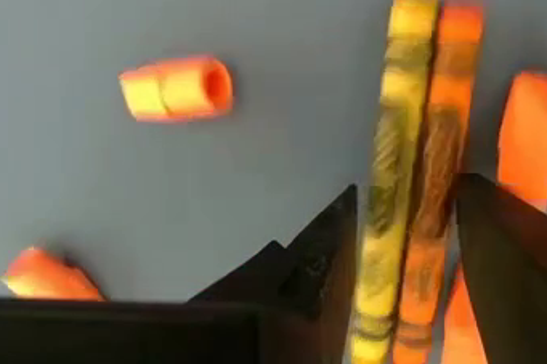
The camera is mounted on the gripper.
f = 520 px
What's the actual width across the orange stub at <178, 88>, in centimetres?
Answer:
1.2 centimeters
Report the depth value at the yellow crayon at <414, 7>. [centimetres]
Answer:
9.7 centimeters
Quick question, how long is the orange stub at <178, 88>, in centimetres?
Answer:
2.2 centimeters
